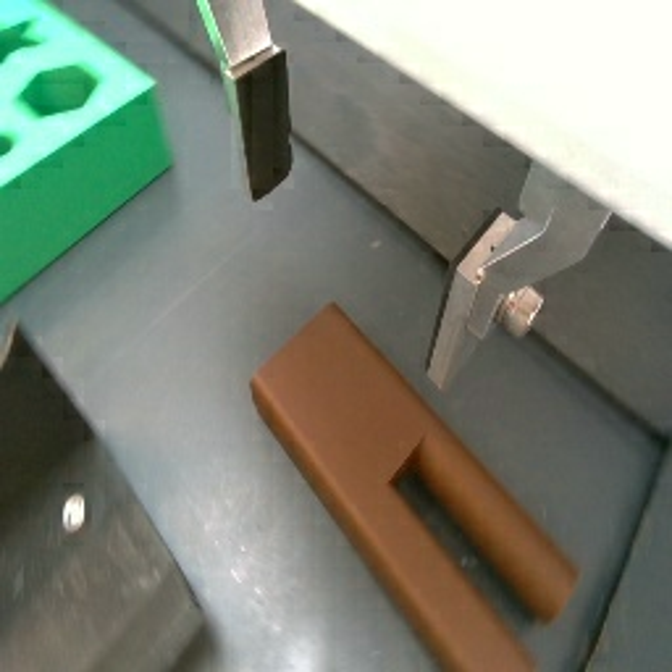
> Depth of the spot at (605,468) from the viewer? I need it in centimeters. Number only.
21.4
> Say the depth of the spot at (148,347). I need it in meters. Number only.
0.241
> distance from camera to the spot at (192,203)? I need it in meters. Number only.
0.298
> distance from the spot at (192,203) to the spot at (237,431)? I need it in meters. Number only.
0.145
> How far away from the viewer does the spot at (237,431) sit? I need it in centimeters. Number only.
21.9
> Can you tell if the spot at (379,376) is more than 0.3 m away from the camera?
nope
